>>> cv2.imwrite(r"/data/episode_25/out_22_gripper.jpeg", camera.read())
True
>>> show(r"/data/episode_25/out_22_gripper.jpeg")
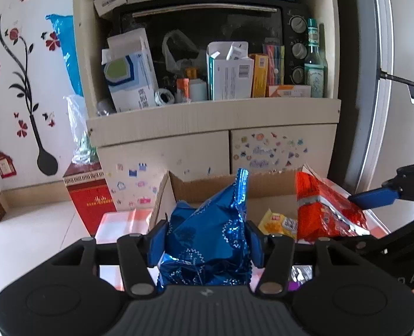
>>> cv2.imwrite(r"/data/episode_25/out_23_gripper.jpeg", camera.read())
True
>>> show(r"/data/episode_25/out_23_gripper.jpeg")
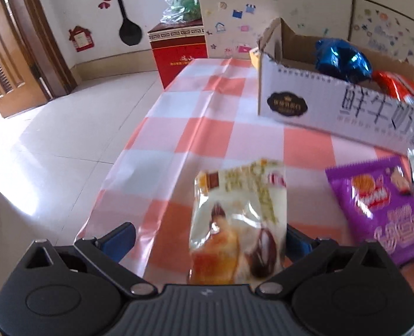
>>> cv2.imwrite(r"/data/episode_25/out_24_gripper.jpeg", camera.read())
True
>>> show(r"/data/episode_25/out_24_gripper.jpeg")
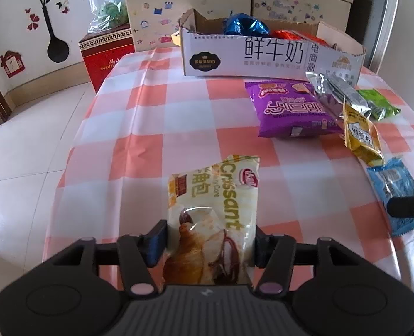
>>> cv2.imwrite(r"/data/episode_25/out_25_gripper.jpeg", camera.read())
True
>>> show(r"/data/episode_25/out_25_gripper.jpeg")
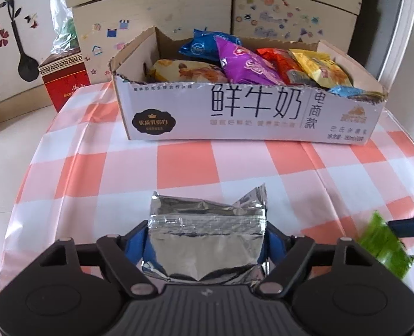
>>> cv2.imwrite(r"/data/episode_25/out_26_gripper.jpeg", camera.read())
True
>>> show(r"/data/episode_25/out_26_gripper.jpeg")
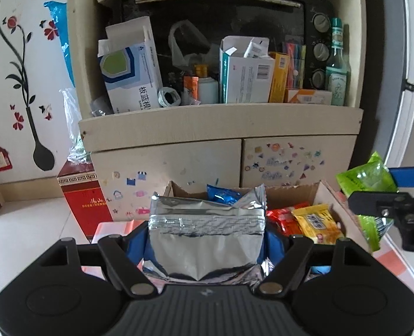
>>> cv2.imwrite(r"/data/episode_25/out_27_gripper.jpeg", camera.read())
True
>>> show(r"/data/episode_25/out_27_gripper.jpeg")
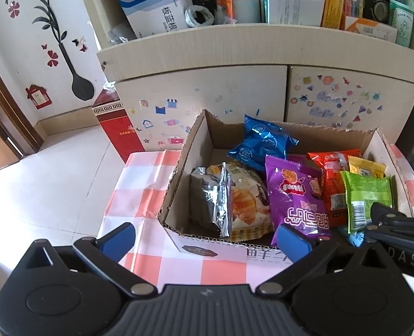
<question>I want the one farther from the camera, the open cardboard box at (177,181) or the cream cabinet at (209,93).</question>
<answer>The cream cabinet.</answer>
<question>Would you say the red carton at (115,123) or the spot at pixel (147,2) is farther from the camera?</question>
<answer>The red carton at (115,123).</answer>
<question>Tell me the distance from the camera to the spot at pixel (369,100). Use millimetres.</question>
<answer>~274 mm.</answer>
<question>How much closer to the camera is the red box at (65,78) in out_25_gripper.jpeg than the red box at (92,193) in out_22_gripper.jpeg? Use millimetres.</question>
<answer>147 mm.</answer>
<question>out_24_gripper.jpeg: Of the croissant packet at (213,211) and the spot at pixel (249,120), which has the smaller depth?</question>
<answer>The croissant packet at (213,211).</answer>
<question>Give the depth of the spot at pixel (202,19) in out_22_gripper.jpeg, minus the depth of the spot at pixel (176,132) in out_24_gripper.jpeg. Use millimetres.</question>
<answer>162 mm.</answer>
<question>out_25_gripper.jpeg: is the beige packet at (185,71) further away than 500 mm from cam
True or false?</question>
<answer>False.</answer>
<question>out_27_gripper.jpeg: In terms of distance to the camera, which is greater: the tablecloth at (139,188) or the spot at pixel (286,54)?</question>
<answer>The tablecloth at (139,188).</answer>
